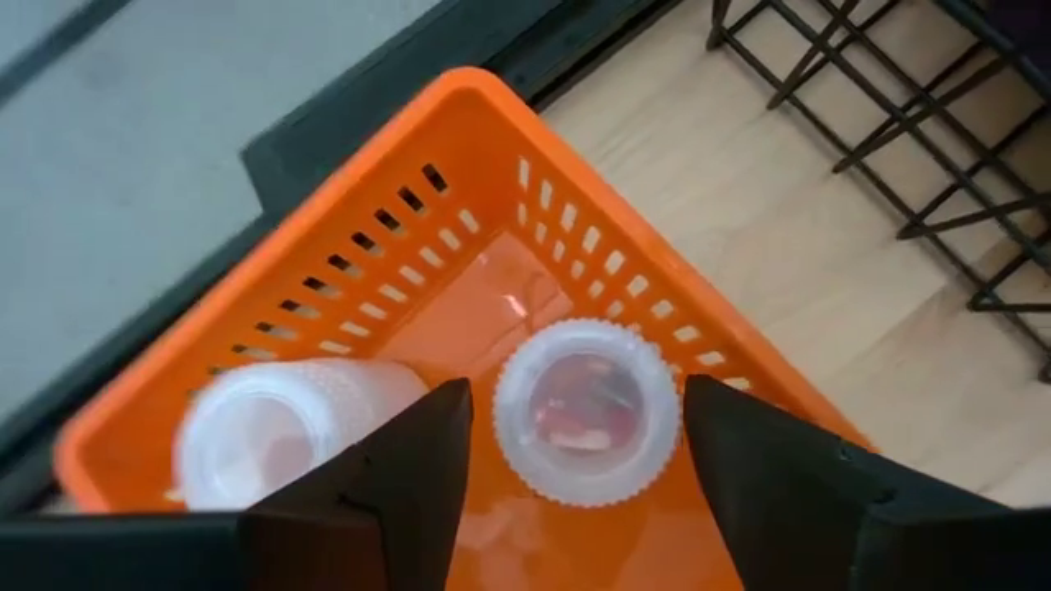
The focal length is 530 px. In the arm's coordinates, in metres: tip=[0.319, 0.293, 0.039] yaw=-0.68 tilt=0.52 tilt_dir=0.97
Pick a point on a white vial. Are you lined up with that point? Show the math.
White vial: at (585, 409)
Where the gripper would land: (579, 393)
Offset right in the picture ≈ 0.001 m
Offset up in the picture ≈ -0.003 m
Picture right, in the arm's axes = (cos(yaw), sin(yaw)) = (cos(-0.68), sin(-0.68)) = (0.778, -0.629)
Picture up, in the arm's axes = (-sin(yaw), cos(yaw)) = (0.629, 0.778)
Move = offset right × picture right + offset up × picture up = 0.001 × (0.778, -0.629) + (-0.003) × (0.629, 0.778) = (-0.001, -0.003) m
Target = tip + move = (0.319, 0.293) + (-0.001, -0.003) = (0.318, 0.290) m
Length of the move = √((-0.001)² + (-0.003)²) = 0.003 m
Lined up (within 0.02 m)? 0.003 < 0.02, so yes
